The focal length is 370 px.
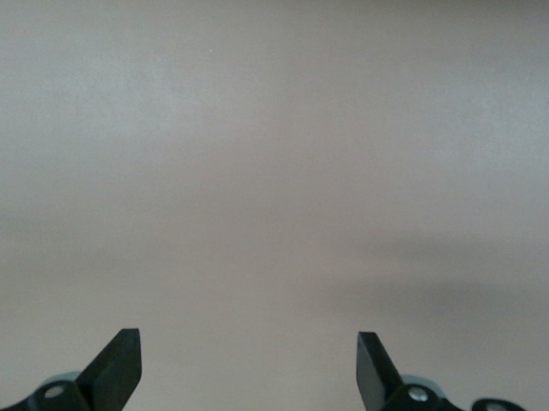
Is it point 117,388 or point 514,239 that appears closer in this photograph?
point 117,388

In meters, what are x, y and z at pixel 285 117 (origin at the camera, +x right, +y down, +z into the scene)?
(0.017, -0.131, 0.548)

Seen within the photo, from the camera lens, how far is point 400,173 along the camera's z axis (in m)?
0.553

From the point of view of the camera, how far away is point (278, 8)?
1.716 ft

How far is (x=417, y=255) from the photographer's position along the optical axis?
56.9 cm

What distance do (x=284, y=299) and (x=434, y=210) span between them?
27.1 centimetres

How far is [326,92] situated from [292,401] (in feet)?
1.653

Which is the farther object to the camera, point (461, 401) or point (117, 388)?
point (461, 401)

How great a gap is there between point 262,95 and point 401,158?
0.227m

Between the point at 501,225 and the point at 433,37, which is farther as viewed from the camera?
the point at 501,225

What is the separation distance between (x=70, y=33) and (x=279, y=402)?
2.198 feet

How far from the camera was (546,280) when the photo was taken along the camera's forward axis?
56.7 cm

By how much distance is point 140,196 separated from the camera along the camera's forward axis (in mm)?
577

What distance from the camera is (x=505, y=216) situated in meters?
0.554

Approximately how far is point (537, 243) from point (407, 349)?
0.259 meters

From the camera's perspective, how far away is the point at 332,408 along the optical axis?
2.022 ft

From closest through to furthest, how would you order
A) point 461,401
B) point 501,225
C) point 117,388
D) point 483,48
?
point 117,388 → point 483,48 → point 501,225 → point 461,401

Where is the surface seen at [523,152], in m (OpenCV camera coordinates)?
(0.369, -0.078, 0.538)

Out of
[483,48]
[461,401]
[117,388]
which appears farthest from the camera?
[461,401]

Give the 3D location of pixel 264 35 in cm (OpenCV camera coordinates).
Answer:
(-1.5, -24.6, 53.0)

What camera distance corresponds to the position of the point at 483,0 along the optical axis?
0.508m

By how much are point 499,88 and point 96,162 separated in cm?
61.3

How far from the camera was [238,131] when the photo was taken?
0.555 m
